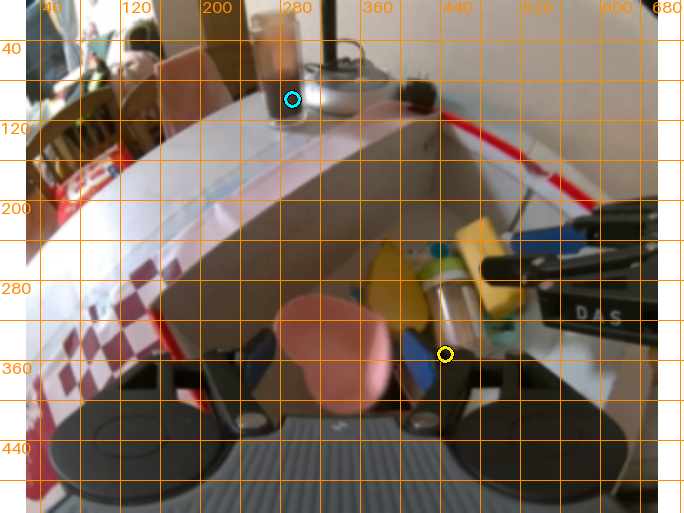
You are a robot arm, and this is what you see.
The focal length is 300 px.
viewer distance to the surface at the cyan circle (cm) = 36.8
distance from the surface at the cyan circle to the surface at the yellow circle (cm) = 38.9
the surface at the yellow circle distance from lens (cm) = 10.0
